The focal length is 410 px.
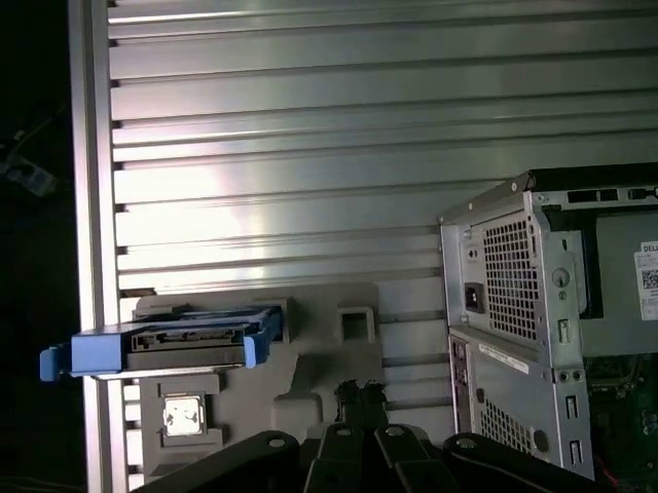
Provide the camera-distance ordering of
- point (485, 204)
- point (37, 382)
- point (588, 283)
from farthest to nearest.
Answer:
point (37, 382) > point (485, 204) > point (588, 283)

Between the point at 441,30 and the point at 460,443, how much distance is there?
0.393m

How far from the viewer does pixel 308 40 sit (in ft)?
1.267

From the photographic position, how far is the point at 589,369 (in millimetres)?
352

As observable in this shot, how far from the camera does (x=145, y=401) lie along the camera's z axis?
1.172ft

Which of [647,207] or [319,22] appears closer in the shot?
[647,207]

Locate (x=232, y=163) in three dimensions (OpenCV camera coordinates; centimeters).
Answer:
(-9.0, -8.2, 37.9)

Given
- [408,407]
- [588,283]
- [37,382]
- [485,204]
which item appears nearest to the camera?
[588,283]

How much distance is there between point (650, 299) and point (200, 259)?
1.089 feet

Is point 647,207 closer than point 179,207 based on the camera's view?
Yes

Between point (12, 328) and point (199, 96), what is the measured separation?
1.167 meters

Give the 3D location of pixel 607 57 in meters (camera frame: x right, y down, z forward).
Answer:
(0.270, -0.188, 0.389)

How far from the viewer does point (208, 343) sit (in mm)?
217

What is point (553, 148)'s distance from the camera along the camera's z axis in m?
0.384

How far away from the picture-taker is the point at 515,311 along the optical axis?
0.265m

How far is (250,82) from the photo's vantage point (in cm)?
38.3

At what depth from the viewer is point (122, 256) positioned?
0.372m

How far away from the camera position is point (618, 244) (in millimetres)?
220

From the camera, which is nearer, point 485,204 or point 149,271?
point 485,204

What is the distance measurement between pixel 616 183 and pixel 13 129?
4.913 feet

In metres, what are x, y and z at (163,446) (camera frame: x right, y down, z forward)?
(-0.143, 0.169, 0.348)

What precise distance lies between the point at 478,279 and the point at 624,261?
0.113 m

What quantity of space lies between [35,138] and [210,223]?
1160 millimetres
